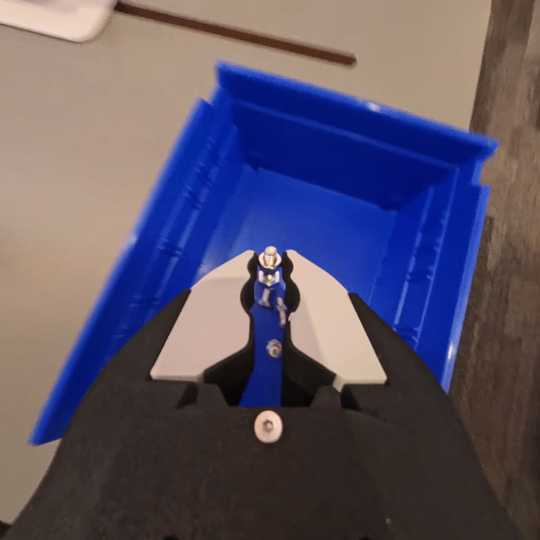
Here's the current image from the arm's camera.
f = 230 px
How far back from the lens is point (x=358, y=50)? ~11.6 in.
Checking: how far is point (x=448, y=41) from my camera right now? ~11.7 in.
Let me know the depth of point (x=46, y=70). ~11.6 in.
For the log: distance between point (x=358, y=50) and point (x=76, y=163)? ~15.0 in.
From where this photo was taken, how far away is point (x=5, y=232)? ~10.1 in.
